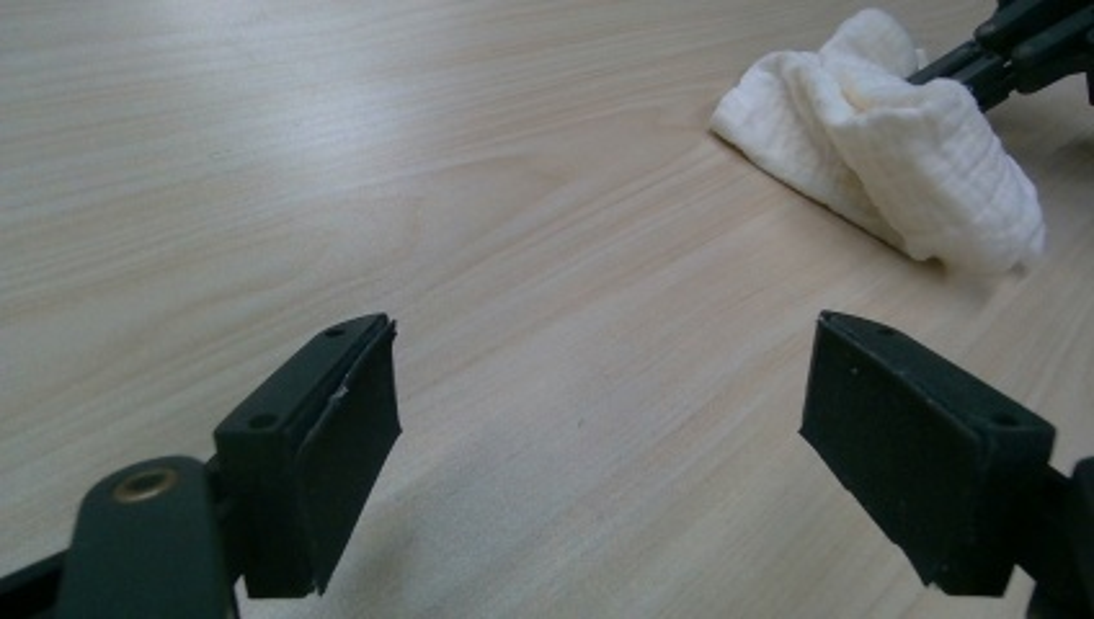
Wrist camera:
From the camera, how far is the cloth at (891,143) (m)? The depth is 0.202 metres.
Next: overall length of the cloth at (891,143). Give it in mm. Roughly 133 millimetres.
